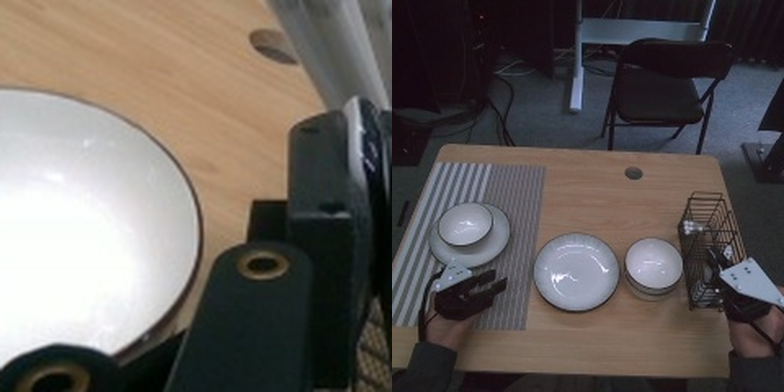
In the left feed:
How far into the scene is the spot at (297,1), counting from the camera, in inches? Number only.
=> 5.0
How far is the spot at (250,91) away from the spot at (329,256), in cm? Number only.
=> 36.4
